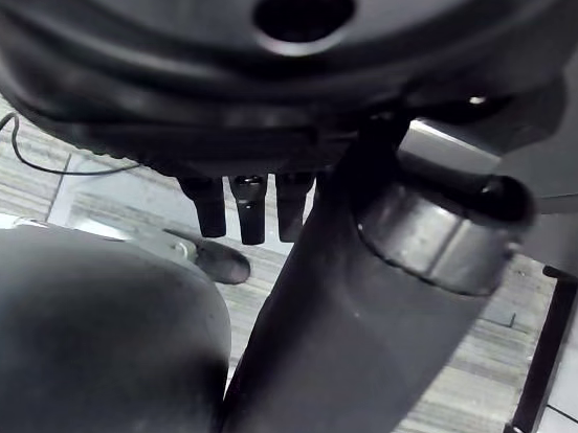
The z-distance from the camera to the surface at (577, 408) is 0.582 m.
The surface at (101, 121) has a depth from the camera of 0.059 m.
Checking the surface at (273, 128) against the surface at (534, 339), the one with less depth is the surface at (273, 128).
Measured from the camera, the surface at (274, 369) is 0.069 m away.
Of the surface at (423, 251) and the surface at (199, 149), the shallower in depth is the surface at (423, 251).
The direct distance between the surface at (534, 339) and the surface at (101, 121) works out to 0.891 m.
